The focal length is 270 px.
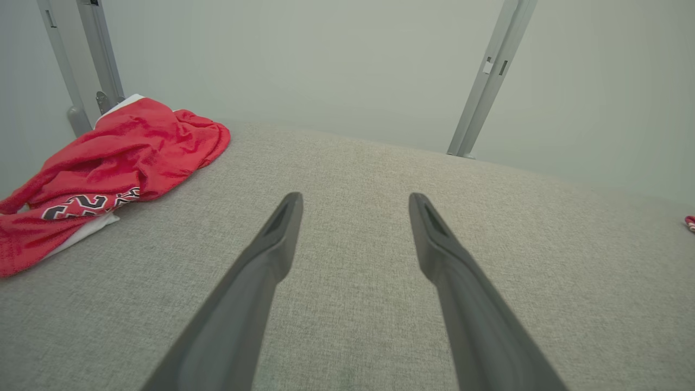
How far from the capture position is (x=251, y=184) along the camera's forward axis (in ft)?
0.911

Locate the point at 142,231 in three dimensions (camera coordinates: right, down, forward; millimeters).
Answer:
(-166, 36, 210)

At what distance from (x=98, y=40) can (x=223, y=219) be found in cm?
69.4

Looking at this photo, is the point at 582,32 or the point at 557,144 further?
the point at 557,144

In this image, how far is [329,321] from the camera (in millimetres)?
176

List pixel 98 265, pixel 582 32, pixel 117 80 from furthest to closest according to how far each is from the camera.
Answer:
pixel 117 80, pixel 582 32, pixel 98 265

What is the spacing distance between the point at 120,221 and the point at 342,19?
1.744 ft

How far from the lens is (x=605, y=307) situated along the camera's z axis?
21.3 cm

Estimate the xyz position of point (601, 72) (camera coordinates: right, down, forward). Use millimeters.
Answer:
(554, -250, 554)

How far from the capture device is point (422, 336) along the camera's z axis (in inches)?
6.97

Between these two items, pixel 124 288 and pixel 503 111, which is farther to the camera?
pixel 503 111

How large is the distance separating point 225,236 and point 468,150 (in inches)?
25.98

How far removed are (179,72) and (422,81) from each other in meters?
0.574

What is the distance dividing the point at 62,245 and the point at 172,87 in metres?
0.584

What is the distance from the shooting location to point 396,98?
63.4 cm

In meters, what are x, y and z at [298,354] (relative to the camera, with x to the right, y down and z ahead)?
(-0.029, 0.101, 0.158)

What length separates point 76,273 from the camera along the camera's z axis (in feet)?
0.572

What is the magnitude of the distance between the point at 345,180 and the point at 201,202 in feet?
0.491

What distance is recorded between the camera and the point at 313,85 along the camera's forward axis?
0.627 m

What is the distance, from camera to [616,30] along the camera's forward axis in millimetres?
506

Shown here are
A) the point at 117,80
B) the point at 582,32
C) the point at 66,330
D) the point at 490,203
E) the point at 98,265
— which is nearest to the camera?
the point at 66,330

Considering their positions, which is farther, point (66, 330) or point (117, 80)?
point (117, 80)

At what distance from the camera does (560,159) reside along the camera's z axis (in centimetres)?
68.1
